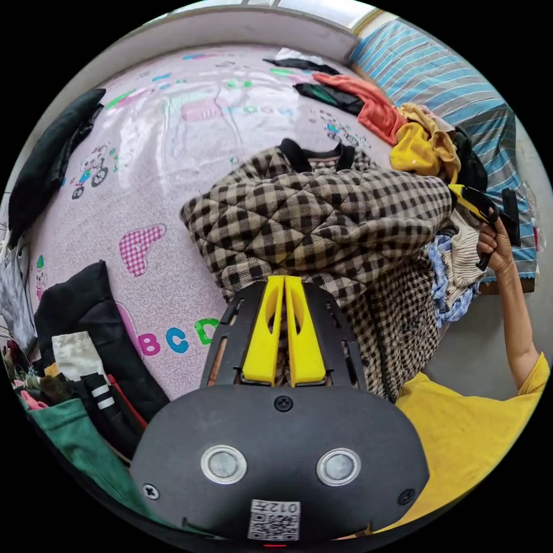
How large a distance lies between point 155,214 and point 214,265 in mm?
153

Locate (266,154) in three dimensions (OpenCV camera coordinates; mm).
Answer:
(-19, -191, 201)

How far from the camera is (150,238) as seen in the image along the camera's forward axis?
0.191m

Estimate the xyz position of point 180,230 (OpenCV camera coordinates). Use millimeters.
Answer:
(-142, -73, 201)

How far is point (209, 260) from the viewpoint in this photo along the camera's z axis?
0.532 ft

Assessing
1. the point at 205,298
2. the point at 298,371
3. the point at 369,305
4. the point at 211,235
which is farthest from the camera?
the point at 369,305

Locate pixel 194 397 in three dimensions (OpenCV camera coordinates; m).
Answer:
(-0.031, 0.043, 0.045)

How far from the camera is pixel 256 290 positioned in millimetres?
107

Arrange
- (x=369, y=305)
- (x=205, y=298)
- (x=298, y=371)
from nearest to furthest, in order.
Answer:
(x=298, y=371) → (x=205, y=298) → (x=369, y=305)

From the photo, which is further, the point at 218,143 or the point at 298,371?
the point at 218,143

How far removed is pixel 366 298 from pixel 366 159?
0.299m

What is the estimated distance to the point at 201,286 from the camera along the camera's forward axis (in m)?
0.204

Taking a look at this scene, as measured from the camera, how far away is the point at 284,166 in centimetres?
21.0

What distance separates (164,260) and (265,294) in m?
0.182

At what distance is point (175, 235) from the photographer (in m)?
0.199

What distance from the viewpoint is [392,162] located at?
14.24 inches

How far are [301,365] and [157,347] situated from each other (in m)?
0.234

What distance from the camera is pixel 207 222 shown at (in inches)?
6.12

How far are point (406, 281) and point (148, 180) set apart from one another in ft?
1.871

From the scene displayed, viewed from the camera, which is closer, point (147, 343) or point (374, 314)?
point (147, 343)

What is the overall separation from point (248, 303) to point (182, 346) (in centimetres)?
17.1

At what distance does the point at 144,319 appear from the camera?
0.185 meters

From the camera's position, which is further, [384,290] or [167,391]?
[384,290]
